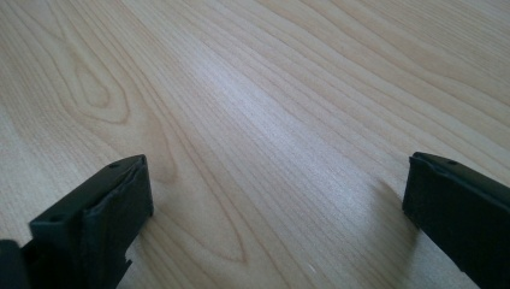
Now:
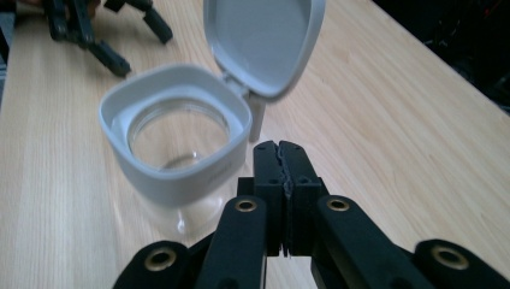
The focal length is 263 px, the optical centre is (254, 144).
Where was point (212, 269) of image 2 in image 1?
on the gripper
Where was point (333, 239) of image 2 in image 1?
on the gripper
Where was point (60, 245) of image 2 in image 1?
out of view
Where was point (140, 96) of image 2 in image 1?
out of view
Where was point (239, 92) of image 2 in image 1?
out of view
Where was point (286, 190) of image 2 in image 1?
on the gripper
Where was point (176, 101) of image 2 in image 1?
out of view
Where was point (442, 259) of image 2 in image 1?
on the gripper
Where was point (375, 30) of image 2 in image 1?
out of view
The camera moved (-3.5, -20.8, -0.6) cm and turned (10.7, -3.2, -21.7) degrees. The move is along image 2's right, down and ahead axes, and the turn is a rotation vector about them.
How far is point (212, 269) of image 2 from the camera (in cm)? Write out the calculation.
Match in image 1: it moves with the camera, so can't triangulate
Depth ≈ 5.0 cm
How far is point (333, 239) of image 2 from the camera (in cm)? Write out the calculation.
Match in image 1: it moves with the camera, so can't triangulate
Depth ≈ 6.1 cm
